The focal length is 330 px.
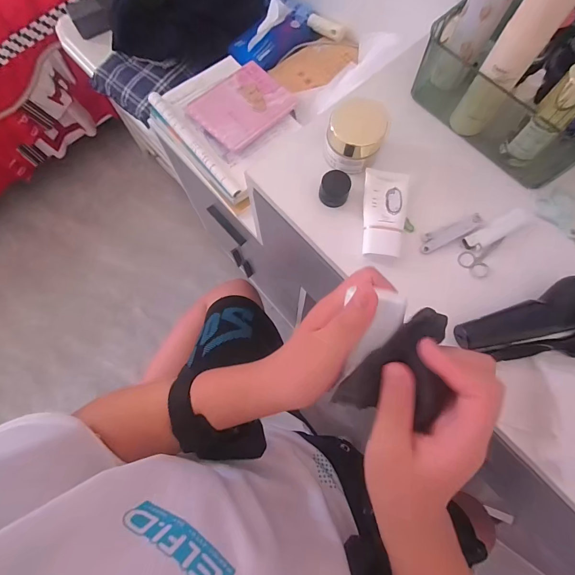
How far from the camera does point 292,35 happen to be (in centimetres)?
67.8

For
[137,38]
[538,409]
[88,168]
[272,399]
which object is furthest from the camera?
[88,168]

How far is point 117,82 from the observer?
71.2cm

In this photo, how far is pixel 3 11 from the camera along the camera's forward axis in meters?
0.93

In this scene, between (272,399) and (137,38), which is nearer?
(272,399)

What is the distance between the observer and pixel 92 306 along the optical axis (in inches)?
46.96

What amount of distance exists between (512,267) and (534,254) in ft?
0.11

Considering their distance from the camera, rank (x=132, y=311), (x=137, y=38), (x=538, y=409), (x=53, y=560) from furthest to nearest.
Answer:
1. (x=132, y=311)
2. (x=137, y=38)
3. (x=538, y=409)
4. (x=53, y=560)

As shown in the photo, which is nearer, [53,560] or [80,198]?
[53,560]

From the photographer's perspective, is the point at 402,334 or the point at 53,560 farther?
the point at 402,334

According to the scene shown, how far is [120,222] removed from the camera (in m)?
1.29

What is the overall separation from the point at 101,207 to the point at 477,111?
1385 millimetres

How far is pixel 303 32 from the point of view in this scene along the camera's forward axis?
0.69 meters

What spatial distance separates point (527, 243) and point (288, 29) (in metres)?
0.63

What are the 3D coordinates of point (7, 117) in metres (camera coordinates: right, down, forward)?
(-0.825, -0.500, 0.969)

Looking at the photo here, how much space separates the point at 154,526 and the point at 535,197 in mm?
490

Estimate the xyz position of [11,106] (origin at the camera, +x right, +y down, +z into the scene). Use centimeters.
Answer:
(-80.2, -52.5, 95.4)

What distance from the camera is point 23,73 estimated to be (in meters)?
0.93

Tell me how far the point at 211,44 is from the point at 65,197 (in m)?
0.90

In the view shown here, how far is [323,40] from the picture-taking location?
680mm

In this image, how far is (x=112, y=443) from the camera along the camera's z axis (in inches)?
11.19

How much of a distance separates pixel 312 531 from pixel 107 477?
6.41 inches

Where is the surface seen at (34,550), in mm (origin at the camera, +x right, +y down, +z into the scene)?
(-118, 123, 152)
